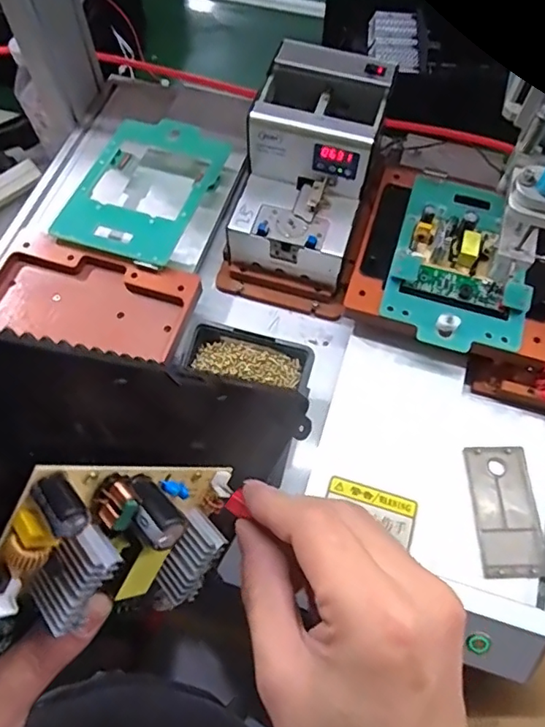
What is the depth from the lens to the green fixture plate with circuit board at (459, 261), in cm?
53.8
